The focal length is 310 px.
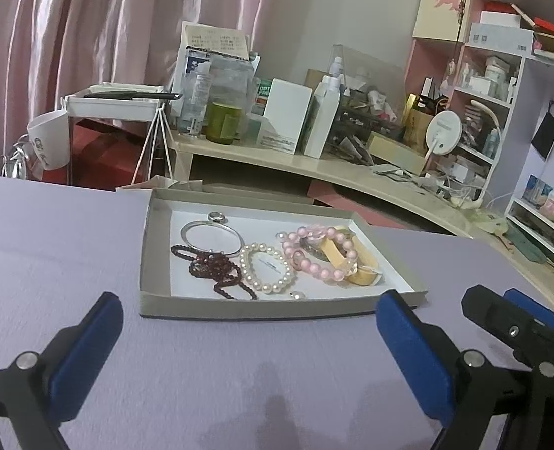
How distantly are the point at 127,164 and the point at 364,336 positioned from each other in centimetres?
61.5

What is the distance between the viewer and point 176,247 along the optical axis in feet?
1.019

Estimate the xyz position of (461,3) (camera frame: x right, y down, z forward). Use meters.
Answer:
(0.747, -0.834, 0.800)

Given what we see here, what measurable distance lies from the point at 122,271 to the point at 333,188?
646 millimetres

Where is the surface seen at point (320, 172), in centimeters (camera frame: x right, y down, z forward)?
(11.0, -13.2, 76.6)

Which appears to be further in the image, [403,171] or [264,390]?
[403,171]

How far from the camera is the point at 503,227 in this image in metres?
0.748

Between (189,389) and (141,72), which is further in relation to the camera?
(141,72)

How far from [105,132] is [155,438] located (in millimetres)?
799

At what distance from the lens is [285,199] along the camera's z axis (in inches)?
32.08

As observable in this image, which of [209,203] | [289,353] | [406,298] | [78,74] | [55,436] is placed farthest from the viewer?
[78,74]

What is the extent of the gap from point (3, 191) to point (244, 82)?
2.013 ft

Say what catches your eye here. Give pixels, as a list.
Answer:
- dark red beaded strand [215, 272]
- white pearl bracelet [270, 269]
- thin silver bangle [213, 237]
- pink bead bracelet [315, 254]

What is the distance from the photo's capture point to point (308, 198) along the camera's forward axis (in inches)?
33.14

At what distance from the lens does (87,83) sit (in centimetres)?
79.4

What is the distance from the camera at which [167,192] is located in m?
0.365

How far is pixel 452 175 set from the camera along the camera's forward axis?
3.296ft

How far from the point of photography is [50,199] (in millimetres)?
311
